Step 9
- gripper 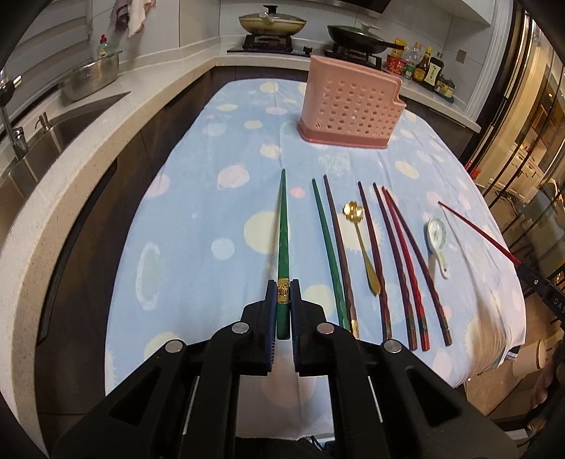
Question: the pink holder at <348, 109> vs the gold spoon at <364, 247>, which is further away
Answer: pink holder

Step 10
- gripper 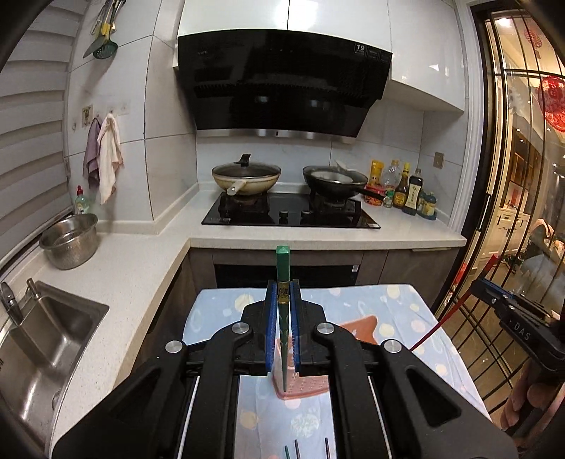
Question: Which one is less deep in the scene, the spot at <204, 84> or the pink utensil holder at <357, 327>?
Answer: pink utensil holder at <357, 327>

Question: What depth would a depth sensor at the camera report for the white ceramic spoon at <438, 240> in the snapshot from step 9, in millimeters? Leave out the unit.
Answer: 258

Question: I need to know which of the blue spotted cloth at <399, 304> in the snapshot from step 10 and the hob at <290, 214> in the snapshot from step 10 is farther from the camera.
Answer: hob

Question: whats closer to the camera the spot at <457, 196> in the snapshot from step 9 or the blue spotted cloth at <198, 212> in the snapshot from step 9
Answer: blue spotted cloth at <198, 212> in the snapshot from step 9

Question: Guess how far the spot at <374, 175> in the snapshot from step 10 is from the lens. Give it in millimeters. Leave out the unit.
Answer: 1254

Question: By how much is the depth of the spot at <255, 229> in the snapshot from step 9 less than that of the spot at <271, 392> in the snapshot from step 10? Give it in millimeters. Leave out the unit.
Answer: 98

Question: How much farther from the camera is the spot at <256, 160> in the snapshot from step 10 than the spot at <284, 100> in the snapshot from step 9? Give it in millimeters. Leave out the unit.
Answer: 759

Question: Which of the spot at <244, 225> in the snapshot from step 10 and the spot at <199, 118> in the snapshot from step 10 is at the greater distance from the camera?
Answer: spot at <199, 118> in the snapshot from step 10

